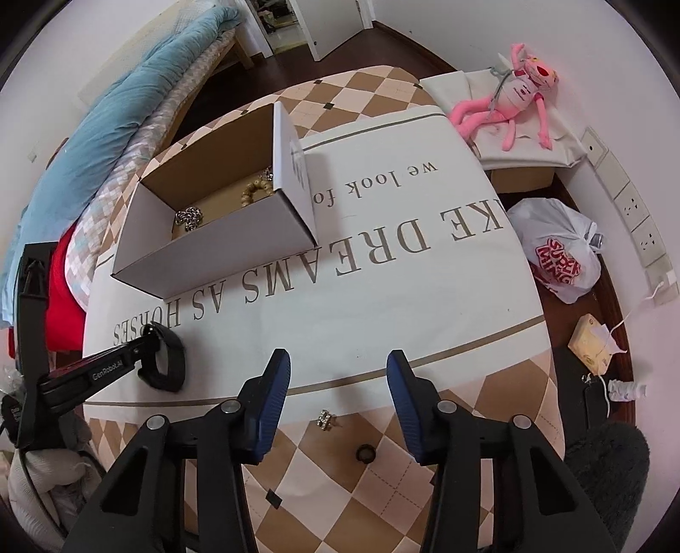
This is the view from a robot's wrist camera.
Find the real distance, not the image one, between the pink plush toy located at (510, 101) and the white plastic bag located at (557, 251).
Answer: Approximately 421 mm.
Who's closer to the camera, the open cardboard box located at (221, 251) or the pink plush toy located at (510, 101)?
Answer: The open cardboard box is nearer the lens.
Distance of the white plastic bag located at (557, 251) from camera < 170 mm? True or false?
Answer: false
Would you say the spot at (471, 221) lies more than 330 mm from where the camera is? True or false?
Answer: false
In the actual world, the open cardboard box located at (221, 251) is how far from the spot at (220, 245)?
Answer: I get 10 mm.
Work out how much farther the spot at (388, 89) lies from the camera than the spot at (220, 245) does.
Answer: The gap is 86 mm.
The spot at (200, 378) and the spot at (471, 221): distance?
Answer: They're about 254 mm apart.
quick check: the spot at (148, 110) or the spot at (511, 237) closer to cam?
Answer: The spot at (511, 237) sits closer.
